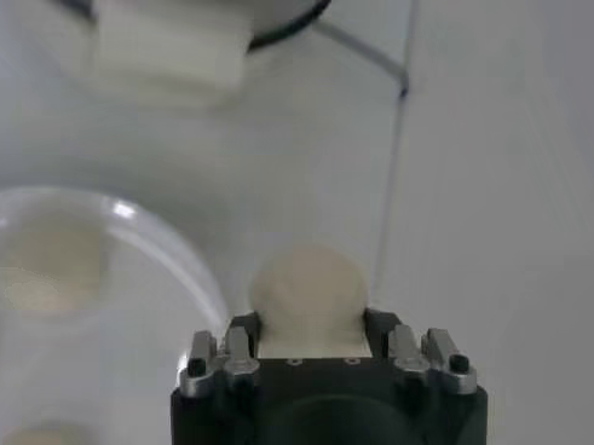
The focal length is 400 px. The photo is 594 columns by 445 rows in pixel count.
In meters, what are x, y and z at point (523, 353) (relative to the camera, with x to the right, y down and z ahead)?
(0.349, 0.202, 0.608)

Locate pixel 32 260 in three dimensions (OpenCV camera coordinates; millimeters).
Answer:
(-229, 33, 341)

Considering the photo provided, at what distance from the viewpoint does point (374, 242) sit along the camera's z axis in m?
0.50

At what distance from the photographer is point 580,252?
2.233 ft

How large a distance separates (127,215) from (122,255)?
0.04 metres

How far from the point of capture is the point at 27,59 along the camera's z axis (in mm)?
357

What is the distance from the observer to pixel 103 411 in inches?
14.22

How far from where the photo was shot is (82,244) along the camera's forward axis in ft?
1.16

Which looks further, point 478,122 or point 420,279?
point 478,122

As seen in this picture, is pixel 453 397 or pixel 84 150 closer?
pixel 453 397

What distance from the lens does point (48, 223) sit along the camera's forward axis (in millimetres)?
339

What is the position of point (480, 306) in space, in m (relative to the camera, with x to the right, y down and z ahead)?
(0.267, 0.122, 0.576)

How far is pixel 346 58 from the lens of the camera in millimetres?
504

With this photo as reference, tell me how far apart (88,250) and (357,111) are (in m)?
0.34

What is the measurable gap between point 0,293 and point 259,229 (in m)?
0.24

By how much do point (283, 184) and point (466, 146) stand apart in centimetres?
29.9

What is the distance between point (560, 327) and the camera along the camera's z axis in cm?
64.8

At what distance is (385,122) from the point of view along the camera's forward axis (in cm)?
52.3

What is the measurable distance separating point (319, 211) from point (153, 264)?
198 mm

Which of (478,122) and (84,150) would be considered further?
(478,122)

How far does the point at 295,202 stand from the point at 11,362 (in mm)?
309

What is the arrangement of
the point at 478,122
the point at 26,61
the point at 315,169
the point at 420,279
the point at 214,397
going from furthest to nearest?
1. the point at 478,122
2. the point at 420,279
3. the point at 315,169
4. the point at 26,61
5. the point at 214,397

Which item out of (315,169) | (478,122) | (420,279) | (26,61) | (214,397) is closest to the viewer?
(214,397)
